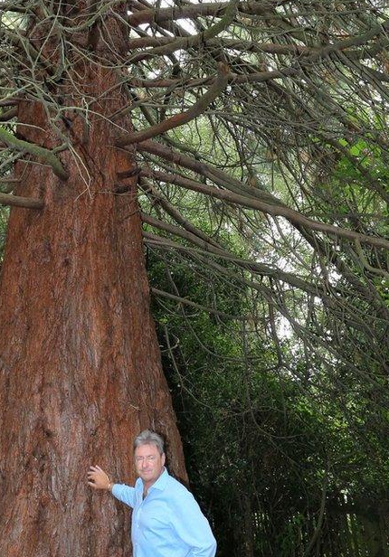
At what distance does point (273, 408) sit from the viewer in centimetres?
700

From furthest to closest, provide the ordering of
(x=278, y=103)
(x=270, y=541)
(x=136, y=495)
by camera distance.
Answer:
1. (x=270, y=541)
2. (x=278, y=103)
3. (x=136, y=495)

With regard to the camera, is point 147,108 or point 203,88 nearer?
point 203,88

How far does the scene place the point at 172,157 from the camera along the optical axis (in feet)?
17.8

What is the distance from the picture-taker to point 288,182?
20.5 ft

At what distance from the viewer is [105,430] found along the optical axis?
4656 millimetres

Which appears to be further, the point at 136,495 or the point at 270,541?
the point at 270,541

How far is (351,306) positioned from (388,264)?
1.85 ft

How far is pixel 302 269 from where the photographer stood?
6057 millimetres

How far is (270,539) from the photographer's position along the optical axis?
27.0 ft

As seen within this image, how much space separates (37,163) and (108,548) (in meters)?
2.18

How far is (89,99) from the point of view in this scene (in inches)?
184

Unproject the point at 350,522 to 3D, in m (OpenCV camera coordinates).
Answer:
(1.32, 2.05, 7.78)

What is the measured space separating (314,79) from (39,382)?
238cm

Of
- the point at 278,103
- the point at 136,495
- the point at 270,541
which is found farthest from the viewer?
the point at 270,541

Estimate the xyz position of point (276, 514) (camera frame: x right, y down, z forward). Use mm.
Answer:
(731, 2118, 8238)

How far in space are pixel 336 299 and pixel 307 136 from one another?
1.04 metres

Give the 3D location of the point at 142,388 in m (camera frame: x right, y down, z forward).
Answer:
(-0.30, 0.60, 4.90)

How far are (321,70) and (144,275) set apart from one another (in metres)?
1.69

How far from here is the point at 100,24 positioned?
5089 mm

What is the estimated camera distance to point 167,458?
4.88 meters

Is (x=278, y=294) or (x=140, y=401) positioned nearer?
(x=140, y=401)

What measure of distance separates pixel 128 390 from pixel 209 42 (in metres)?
1.97
